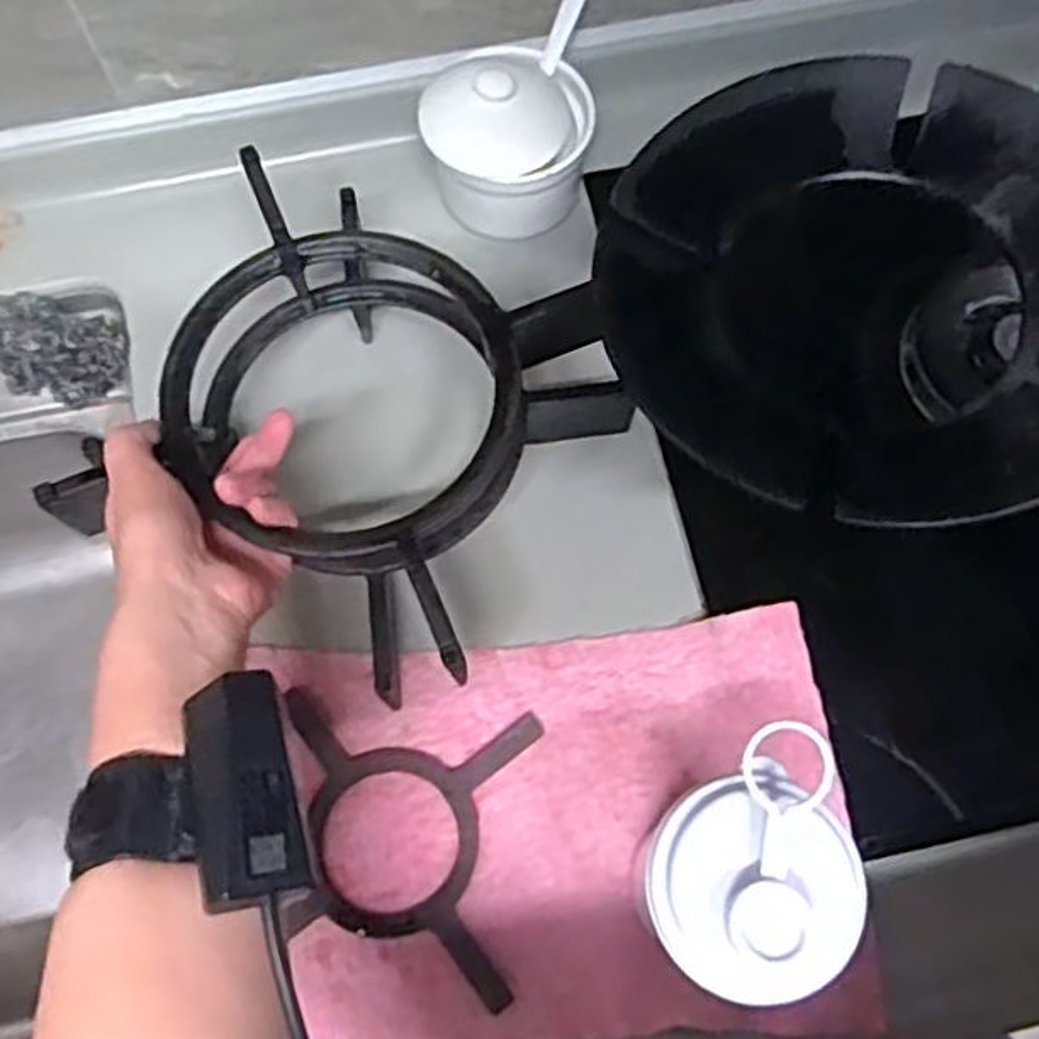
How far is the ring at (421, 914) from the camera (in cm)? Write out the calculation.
Edges: (500, 731), (498, 1014)
Actual size ~ 13.9 cm
Size in pixels = sqrt((500 - 498)**2 + (1014 - 731)**2) = 283 px
Focal length ~ 980 px
Distance from the camera = focal length * actual size / size in pixels = 980 * 13.9 / 283 = 48.1 cm
